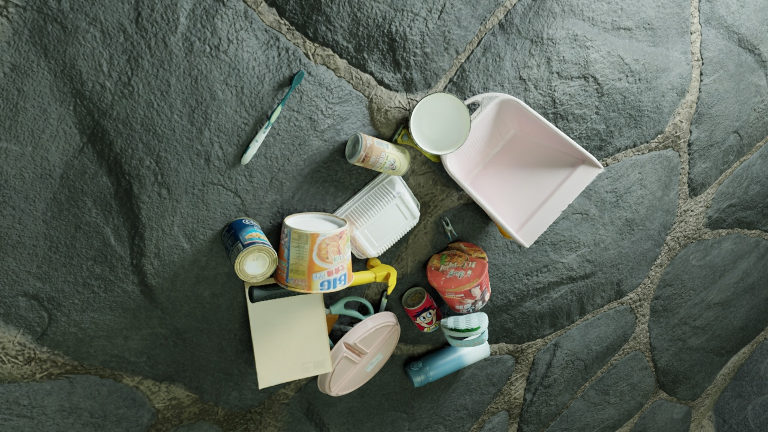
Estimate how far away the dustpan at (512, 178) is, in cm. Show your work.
Edges: (464, 102), (570, 203)
Real size parallel to the image plane ≈ 28.5 cm
Size in the image = sqrt((570 - 464)^2 + (203 - 102)^2) = 146 px
Focal length ≈ 550 px
Distance from the camera = focal length * real size / size in the image = 550 * 28.5 / 146 = 107.4 cm
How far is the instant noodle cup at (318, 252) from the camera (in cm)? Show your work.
Edges: (313, 212), (313, 293)
Real size parallel to the image plane ≈ 15.0 cm
Size in the image = 293 - 212 = 81 px
Distance from the camera = focal length * real size / size in the image = 550 * 15.0 / 81 = 101.9 cm
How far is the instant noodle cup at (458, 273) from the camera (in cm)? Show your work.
Edges: (458, 241), (458, 313)
Real size parallel to the image plane ≈ 16.2 cm
Size in the image = 313 - 241 = 72 px
Distance from the camera = focal length * real size / size in the image = 550 * 16.2 / 72 = 123.8 cm
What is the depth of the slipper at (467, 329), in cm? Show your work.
Edges: (440, 326), (488, 326)
Real size parallel to the image plane ≈ 10.9 cm
Size in the image = 488 - 440 = 48 px
Distance from the camera = focal length * real size / size in the image = 550 * 10.9 / 48 = 124.9 cm
